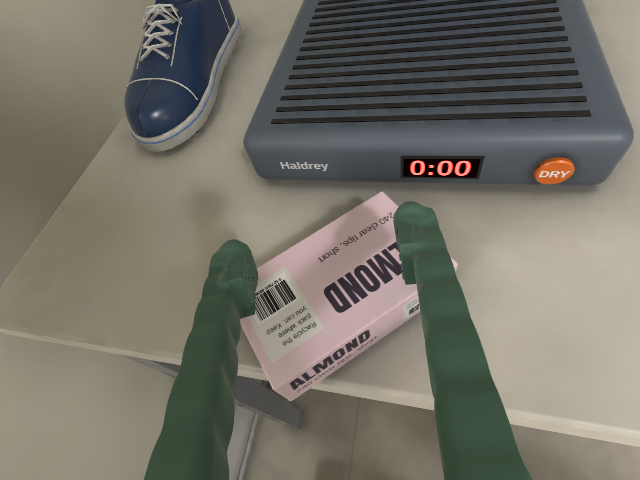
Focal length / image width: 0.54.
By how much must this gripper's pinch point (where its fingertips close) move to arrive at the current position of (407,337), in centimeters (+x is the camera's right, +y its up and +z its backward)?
(5.1, -5.6, -4.0)

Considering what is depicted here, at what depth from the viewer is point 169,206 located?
0.31 meters

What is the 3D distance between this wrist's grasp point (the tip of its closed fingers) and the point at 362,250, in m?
0.04

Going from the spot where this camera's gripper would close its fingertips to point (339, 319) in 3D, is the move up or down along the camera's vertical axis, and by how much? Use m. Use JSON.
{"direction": "down", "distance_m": 0.040}

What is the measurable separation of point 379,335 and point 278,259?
0.08 meters

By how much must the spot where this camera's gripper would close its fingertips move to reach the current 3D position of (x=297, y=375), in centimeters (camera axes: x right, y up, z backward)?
(-1.3, -6.6, -0.7)

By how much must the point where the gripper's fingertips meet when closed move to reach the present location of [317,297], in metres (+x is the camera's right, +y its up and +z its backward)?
(-0.003, -0.030, -0.027)

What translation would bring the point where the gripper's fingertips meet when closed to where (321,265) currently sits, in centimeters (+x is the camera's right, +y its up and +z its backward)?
(-0.1, -1.3, -3.8)

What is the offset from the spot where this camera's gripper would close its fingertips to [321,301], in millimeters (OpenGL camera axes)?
(-1, -32, -25)

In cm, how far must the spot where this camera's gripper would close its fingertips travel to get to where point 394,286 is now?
5.1

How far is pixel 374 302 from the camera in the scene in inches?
7.58

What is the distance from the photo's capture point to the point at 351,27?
324 mm

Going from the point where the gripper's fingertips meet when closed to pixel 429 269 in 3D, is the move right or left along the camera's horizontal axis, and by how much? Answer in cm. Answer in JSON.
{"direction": "right", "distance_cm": 3.4}

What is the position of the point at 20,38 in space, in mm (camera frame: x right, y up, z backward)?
(-333, 224, -394)

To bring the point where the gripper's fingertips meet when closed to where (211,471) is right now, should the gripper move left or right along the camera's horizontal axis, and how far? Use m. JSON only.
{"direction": "left", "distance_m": 0.023}

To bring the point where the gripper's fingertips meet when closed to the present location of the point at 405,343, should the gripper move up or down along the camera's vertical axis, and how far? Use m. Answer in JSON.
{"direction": "down", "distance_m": 0.059}

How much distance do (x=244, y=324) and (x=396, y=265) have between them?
0.303 feet

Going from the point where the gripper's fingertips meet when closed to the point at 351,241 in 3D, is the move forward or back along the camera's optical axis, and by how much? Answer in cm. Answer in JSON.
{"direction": "forward", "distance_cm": 4.3}

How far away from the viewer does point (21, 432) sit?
42.1cm

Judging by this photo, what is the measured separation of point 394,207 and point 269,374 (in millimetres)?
123
